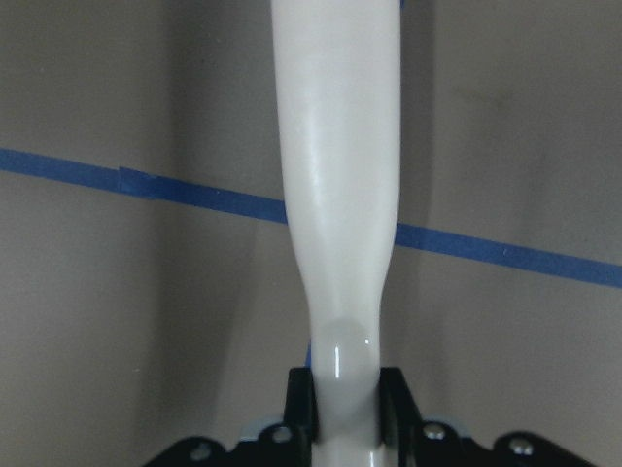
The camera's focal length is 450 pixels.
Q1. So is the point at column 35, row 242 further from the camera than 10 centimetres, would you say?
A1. yes

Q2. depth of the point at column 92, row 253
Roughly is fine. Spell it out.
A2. twenty centimetres

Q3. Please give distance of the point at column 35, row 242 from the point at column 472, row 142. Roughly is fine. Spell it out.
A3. twenty centimetres

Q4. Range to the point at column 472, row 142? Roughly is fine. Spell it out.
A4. nineteen centimetres

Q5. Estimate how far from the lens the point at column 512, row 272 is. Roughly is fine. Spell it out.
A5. twenty centimetres

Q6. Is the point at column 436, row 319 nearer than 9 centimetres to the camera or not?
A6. no

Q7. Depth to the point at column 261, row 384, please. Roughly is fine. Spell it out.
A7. twenty-one centimetres

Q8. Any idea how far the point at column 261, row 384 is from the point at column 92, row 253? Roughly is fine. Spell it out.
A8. ten centimetres

